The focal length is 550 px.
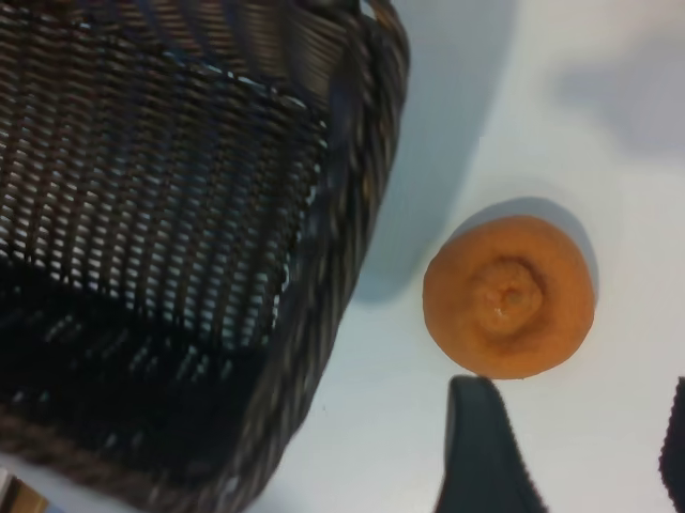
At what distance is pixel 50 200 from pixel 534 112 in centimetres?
33.3

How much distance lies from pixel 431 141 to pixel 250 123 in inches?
4.77

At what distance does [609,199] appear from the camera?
34.6 cm

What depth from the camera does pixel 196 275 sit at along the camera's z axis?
365 millimetres

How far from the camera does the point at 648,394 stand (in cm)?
32.9

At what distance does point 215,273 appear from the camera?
363mm

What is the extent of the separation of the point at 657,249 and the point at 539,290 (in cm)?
8.7

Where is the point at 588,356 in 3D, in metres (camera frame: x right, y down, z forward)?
(0.148, 0.068, 0.340)

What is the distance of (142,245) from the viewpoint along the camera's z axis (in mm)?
371

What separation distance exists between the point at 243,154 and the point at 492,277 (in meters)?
0.176

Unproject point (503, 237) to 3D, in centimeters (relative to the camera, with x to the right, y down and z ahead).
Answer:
(9.1, -0.4, 32.0)

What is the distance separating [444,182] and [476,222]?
0.114ft

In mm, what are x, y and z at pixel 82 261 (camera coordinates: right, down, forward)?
(-180, 11, 378)

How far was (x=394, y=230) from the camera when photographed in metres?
0.376

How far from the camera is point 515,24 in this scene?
0.364 m

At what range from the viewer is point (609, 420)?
33.2cm

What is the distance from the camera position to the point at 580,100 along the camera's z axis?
35.4 centimetres

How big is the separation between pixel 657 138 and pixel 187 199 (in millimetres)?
300
